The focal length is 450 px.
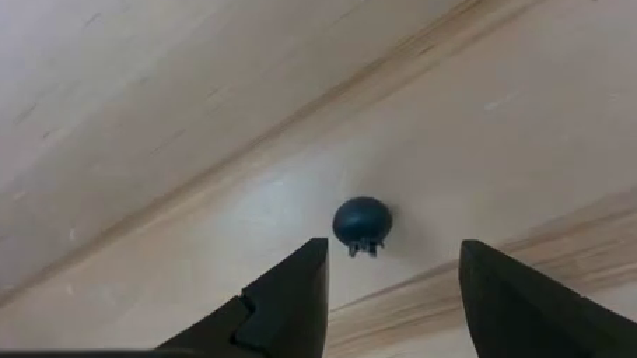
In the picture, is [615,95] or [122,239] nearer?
[615,95]

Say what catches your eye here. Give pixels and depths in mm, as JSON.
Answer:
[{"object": "small dark round berry", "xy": [361, 220], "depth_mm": 121}]

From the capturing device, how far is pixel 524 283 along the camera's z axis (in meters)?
0.076

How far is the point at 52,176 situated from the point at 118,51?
61 mm

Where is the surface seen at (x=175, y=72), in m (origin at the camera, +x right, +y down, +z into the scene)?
(-0.045, -0.034, 0.147)

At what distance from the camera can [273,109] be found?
14.4 cm

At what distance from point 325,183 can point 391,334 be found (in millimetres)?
66

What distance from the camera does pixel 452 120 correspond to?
132mm

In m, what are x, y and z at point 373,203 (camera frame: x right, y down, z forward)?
(0.015, 0.007, 0.124)

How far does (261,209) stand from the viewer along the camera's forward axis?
0.529 ft

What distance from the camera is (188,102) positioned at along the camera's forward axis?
0.151m

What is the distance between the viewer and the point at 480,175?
136 mm

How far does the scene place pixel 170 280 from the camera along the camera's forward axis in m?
0.186

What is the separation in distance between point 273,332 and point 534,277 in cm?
4.8

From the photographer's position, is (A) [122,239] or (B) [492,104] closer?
(B) [492,104]

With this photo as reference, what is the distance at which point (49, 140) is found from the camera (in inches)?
6.71

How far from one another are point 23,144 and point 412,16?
147 millimetres
